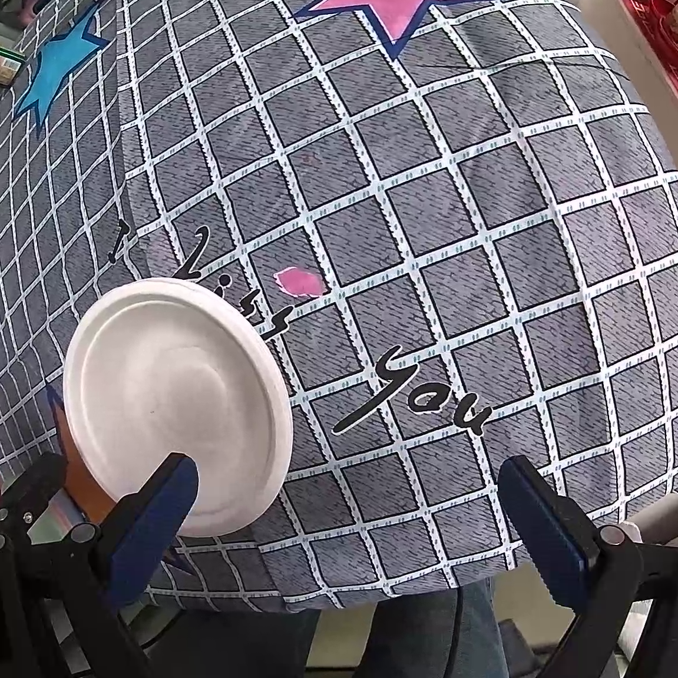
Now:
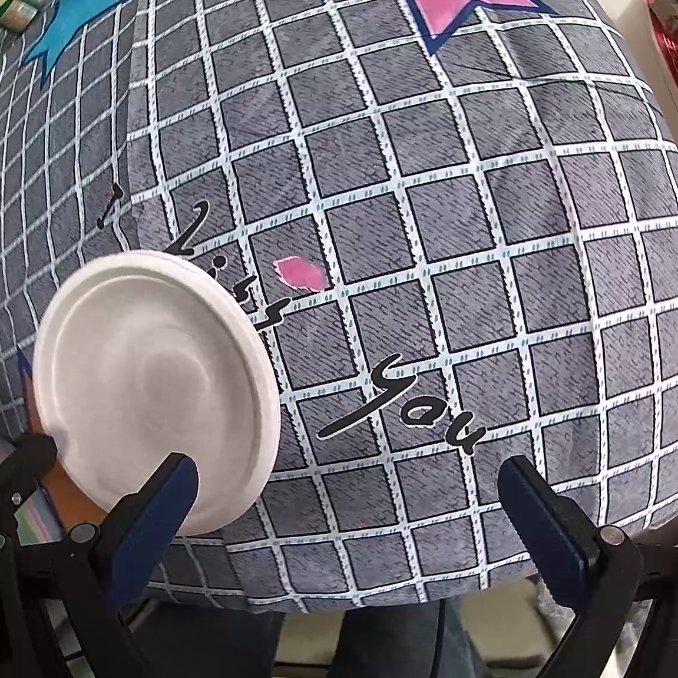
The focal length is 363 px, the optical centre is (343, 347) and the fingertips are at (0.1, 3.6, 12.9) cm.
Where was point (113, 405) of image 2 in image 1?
[141, 424]
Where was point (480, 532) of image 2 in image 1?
[499, 511]
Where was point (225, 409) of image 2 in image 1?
[242, 415]
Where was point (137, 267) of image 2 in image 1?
[148, 294]
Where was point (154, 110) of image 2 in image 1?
[146, 148]
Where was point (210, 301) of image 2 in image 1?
[218, 317]
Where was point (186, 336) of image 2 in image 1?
[201, 352]
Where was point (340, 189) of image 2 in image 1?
[325, 199]
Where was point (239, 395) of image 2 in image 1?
[254, 401]
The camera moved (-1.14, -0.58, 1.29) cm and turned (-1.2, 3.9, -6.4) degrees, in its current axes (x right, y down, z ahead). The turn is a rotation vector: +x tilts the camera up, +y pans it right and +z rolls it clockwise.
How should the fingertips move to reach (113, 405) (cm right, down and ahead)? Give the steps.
Same point in image 1: (141, 424)
Lens distortion: too large to triangulate
Estimated depth ≈ 18.5 cm
Right of the camera ≈ -13.9 cm
Down from the camera ≈ 3.5 cm
Offset = (right, down, depth) − fingertips = (-13.9, 3.5, 18.5) − (0.1, 3.6, 12.9) = (-14.0, -0.1, 5.6) cm
Is that point where the fingertips would close? no
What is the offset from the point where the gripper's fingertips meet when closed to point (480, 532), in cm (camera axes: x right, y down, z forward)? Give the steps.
Same point in image 1: (499, 511)
Lens distortion: noticeable, but triangulation still works here
Corrected for the turn = (499, 511) rotated by (1.2, -3.9, 6.4) degrees = (451, 512)
Parallax in x = 451 − 480 = -29 px
Pixels from centre = 451 − 343 = 108 px
Depth = (focal length × move right − pixels from centre × move ahead) / parallax = (363 × (-1.14) − 108 × 1.29) / (-29) = (-413.82 − 139.32) / (-29) = -553.14 / (-29) = 19.1 cm
Right of the camera ≈ 8.4 cm
Down from the camera ≈ 11.4 cm
Offset = (right, down, depth) − fingertips = (8.4, 11.4, 19.1) − (0.1, 3.6, 12.9) = (8.3, 7.8, 6.2) cm
Is that point where the fingertips would close? no
